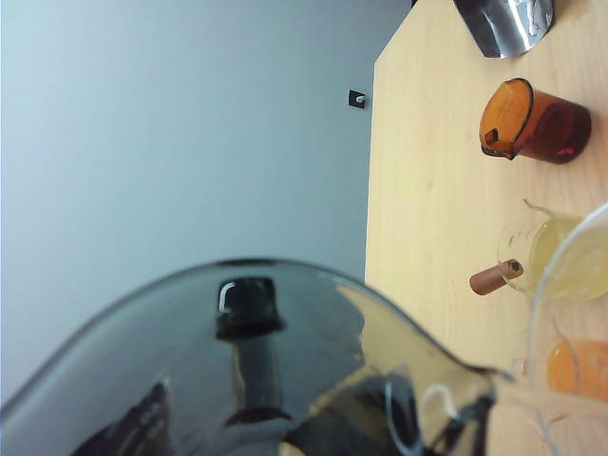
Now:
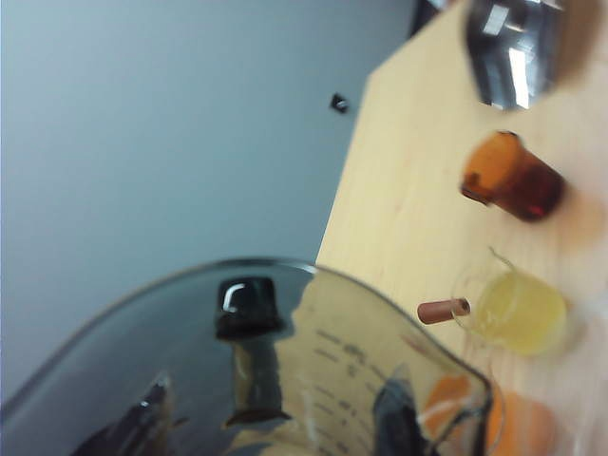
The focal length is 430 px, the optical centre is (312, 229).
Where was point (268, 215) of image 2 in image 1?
[313, 225]
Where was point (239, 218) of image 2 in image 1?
[287, 235]
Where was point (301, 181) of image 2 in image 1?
[337, 185]
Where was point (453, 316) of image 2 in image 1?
[506, 281]
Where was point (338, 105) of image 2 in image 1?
[357, 101]
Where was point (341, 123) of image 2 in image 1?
[361, 117]
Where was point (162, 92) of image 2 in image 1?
[187, 137]
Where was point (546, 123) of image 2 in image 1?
[556, 58]
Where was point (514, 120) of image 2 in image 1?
[521, 65]
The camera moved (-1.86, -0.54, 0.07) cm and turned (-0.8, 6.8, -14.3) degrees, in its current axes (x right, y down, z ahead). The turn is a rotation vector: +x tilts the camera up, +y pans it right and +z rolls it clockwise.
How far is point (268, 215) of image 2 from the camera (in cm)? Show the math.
Match in image 1: (313, 225)
Lens distortion: small
Corrected for the turn = (313, 225) rotated by (0.8, -6.8, 14.3) degrees = (264, 213)
Shift in x = 264 - 268 = -4 px, too small to triangulate
Depth by eye ≈ 187.0 cm
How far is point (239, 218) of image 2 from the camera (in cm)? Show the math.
Match in image 1: (287, 235)
Lens distortion: small
Corrected for the turn = (287, 235) rotated by (0.8, -6.8, 14.3) degrees = (236, 216)
Shift in x = 236 - 239 = -3 px, too small to triangulate
Depth by eye ≈ 179.6 cm
